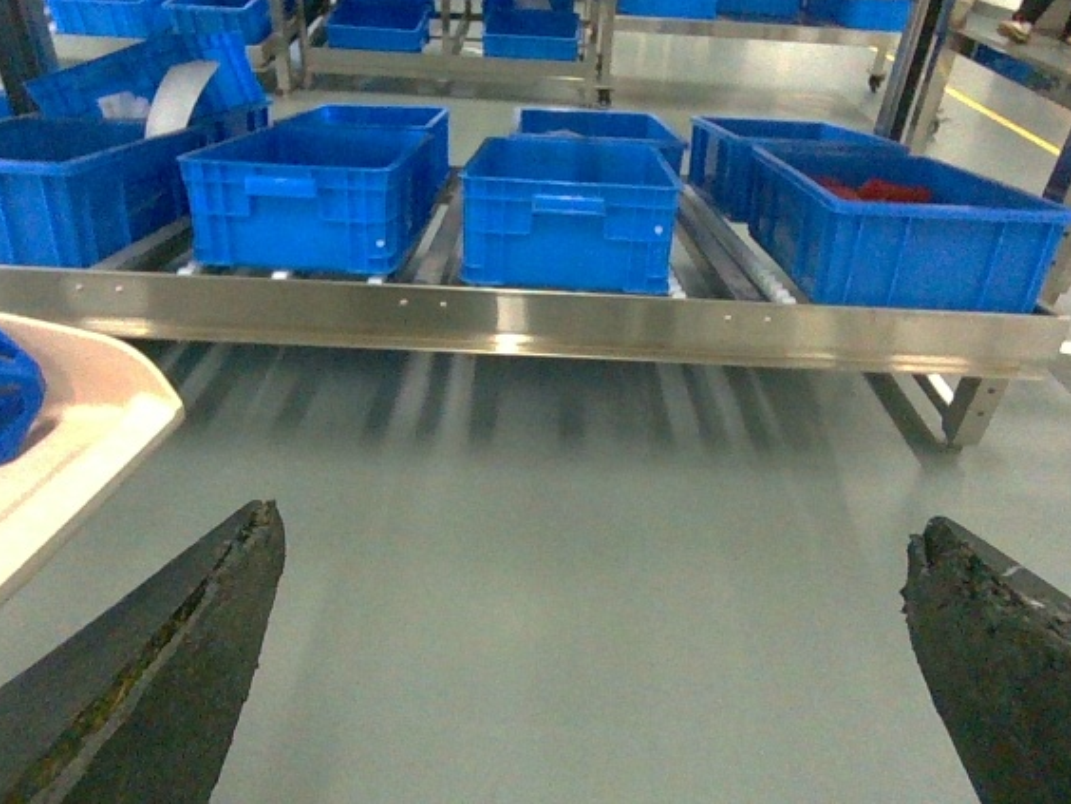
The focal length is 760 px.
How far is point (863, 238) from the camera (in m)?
1.066
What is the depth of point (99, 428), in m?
0.307
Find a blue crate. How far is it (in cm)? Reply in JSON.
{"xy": [563, 213], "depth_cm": 108.2}
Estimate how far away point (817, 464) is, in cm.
132.9
